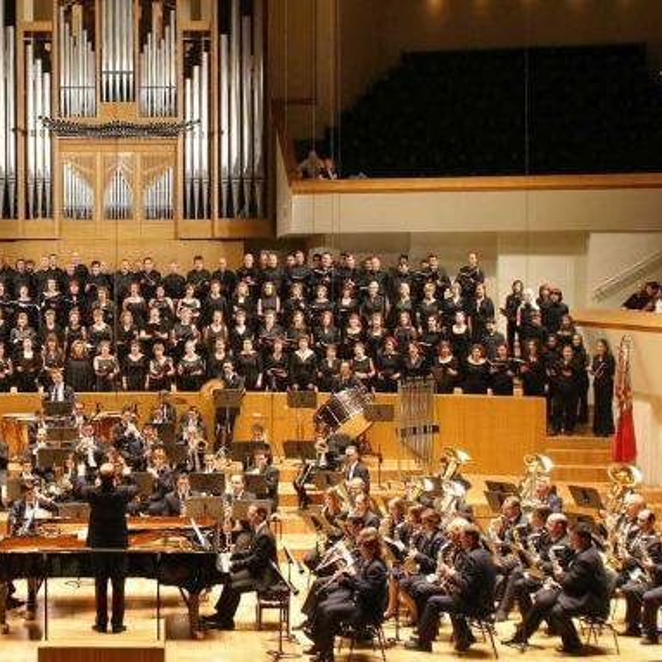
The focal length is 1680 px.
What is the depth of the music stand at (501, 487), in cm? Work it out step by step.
Endpoints: (486, 486), (517, 488)
Physical span ≈ 25.6 cm
Apparent span = √((517 − 486)² + (488 − 486)²) = 31 px
Depth = focal length × physical span / apparent span = 1680 × 25.6 / 31 = 1387.4 cm
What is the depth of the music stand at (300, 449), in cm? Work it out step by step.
Endpoints: (282, 449), (315, 449)
Physical span ≈ 31.4 cm
Apparent span = 315 − 282 = 33 px
Depth = focal length × physical span / apparent span = 1680 × 31.4 / 33 = 1598.5 cm
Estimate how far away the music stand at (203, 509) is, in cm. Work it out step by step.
Endpoints: (184, 506), (223, 509)
Physical span ≈ 30.5 cm
Apparent span = √((223 − 184)² + (509 − 506)²) = 39 px
Depth = focal length × physical span / apparent span = 1680 × 30.5 / 39 = 1313.8 cm
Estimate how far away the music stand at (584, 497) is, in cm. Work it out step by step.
Endpoints: (568, 486), (604, 507)
Physical span ≈ 33.4 cm
Apparent span = √((604 − 568)² + (507 − 486)²) = 42 px
Depth = focal length × physical span / apparent span = 1680 × 33.4 / 42 = 1336.0 cm
